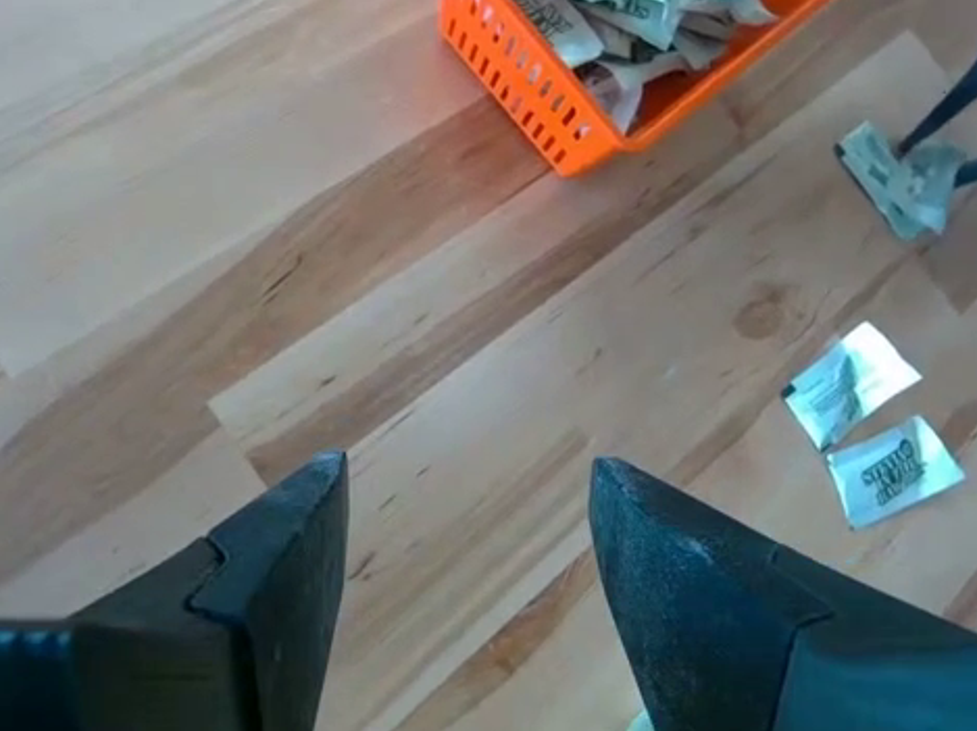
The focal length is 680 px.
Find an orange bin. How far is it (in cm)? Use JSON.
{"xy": [488, 32], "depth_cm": 26.3}
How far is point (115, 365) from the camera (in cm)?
23.9
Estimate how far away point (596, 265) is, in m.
0.29
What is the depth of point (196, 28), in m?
0.27
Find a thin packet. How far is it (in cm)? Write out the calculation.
Position in the image: (892, 471)
Opposite edges: (878, 435), (909, 506)
Size in pixels = sqrt((909 - 878)^2 + (506 - 435)^2) = 77 px
True size ≈ 3.5 cm
Distance = focal length * true size / size in pixels = 680 * 3.5 / 77 = 30.9 cm
